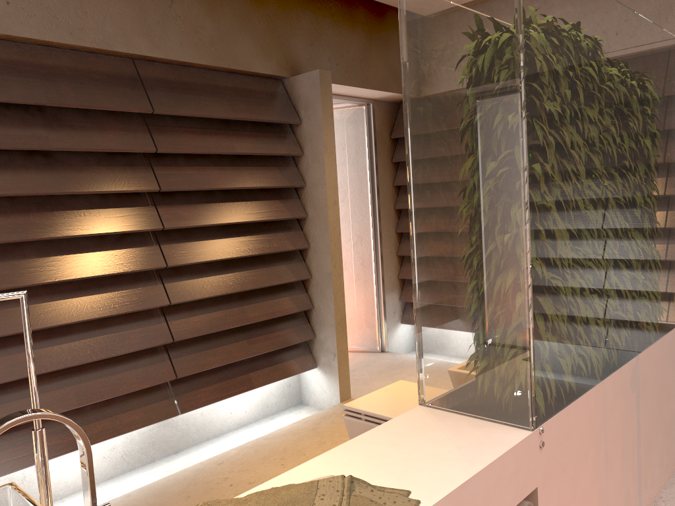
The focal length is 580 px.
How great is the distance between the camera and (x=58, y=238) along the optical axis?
2531mm

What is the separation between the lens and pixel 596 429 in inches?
70.9

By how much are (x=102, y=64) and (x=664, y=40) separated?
2437 millimetres

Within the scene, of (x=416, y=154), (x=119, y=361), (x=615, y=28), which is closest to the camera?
(x=416, y=154)

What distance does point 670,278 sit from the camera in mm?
2372

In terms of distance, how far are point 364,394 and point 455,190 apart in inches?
94.6

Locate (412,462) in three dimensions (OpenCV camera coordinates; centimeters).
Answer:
(17, 48, 135)

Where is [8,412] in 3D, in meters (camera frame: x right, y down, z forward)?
(-1.36, 0.66, 2.41)

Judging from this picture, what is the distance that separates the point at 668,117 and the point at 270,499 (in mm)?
2123

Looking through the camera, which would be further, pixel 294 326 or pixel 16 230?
pixel 294 326

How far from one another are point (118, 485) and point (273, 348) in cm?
107

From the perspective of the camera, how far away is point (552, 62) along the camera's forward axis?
1529 mm

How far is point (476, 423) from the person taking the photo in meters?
1.55

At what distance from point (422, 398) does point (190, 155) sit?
1974mm

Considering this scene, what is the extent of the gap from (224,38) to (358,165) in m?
1.67

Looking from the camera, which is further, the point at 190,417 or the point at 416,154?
the point at 190,417

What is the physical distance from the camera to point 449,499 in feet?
3.94

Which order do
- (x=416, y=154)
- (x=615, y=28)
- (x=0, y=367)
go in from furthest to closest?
(x=0, y=367) → (x=615, y=28) → (x=416, y=154)

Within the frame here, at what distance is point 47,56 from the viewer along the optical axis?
2.60 meters

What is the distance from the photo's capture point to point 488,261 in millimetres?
1511

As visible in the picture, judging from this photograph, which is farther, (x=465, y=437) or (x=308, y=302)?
(x=308, y=302)

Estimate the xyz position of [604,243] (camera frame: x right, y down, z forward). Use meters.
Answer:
(0.83, -0.03, 1.82)

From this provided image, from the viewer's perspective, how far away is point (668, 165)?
232cm
